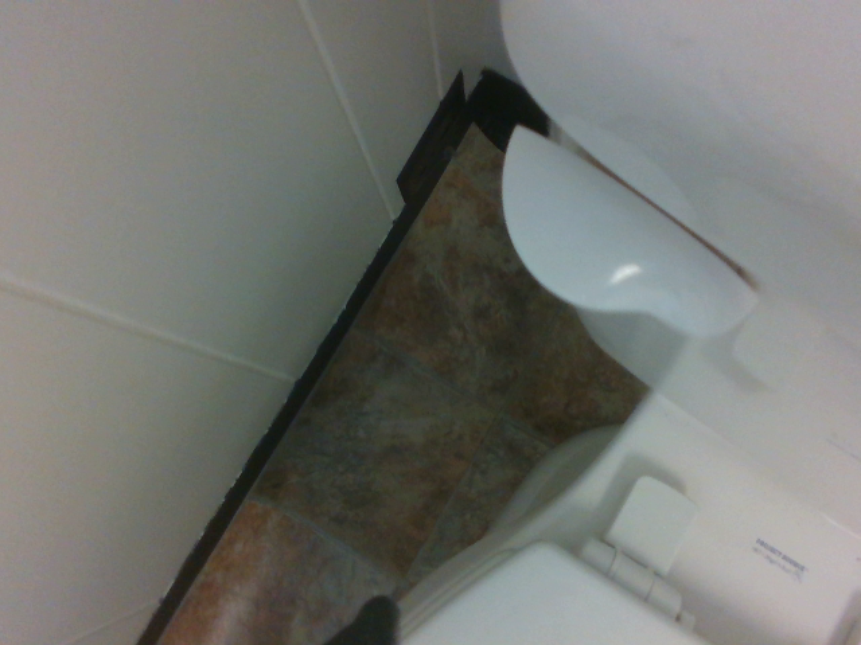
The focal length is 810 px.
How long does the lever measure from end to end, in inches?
That's around 2.6 in.

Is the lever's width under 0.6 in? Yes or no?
no

